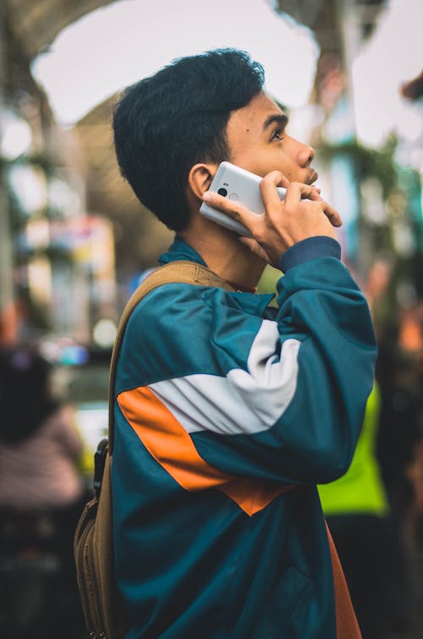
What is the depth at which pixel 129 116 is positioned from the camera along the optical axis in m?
1.51

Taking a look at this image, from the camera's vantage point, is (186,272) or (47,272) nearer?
(186,272)

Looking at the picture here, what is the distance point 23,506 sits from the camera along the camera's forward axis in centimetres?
418

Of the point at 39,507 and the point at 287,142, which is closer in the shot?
the point at 287,142

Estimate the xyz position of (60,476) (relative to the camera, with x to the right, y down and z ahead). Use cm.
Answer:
(-90, 94, 432)

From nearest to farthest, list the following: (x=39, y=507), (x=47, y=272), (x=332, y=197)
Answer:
1. (x=39, y=507)
2. (x=332, y=197)
3. (x=47, y=272)

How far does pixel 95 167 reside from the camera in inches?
1238

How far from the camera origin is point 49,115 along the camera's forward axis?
1675 cm

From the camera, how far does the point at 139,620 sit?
136cm

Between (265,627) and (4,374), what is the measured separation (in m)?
3.35

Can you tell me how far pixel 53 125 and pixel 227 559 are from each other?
18.4 m

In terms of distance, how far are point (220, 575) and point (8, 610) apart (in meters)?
2.97

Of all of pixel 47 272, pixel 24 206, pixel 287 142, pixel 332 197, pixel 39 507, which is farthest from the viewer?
pixel 47 272

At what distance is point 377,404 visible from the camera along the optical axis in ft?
15.1

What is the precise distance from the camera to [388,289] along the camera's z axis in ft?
32.4

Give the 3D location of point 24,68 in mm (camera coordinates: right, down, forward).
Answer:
(-3304, -4430, 12742)

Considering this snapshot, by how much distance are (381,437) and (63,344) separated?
3254 millimetres

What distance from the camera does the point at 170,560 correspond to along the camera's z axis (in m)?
1.33

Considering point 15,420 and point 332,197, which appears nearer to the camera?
point 15,420

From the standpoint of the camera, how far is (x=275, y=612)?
1.30m

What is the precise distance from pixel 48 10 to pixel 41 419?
1450 centimetres

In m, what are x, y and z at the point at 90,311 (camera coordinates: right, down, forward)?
(-4.40, -0.31, 26.19)

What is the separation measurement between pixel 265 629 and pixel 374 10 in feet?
43.8
